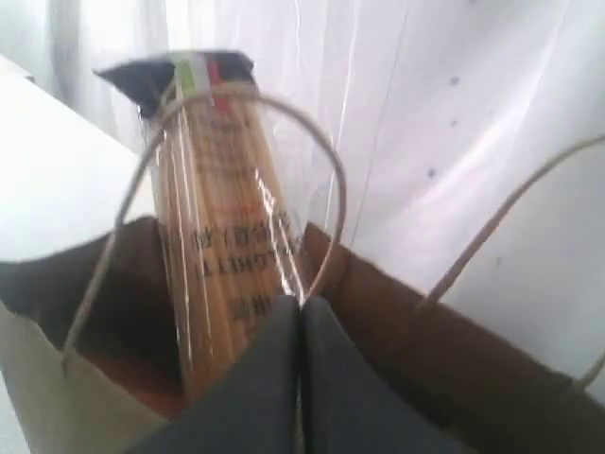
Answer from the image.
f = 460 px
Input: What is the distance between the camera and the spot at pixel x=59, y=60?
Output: about 98.2 centimeters
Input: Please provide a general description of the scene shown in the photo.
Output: An open brown bag with looped handles is seen from close by. A tall package with a dark top and printed lettering stands inside it. A dark, blurred part of the gripper is visible at the bottom of the view.
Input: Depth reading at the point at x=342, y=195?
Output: about 65.0 centimeters
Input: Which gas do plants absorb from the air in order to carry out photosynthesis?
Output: Carbon dioxide
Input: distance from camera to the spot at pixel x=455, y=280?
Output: about 55.0 centimeters
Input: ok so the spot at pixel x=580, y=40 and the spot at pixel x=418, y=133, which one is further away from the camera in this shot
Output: the spot at pixel x=418, y=133
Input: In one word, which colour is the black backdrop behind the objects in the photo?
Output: White
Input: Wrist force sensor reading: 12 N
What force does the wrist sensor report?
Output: The wrist sensor reports a force of 12 N.
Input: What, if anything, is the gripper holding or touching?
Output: The gripper's tip appears to be at one end of the nearer loop-shaped handle, although it is unclear whether it is gripping it.
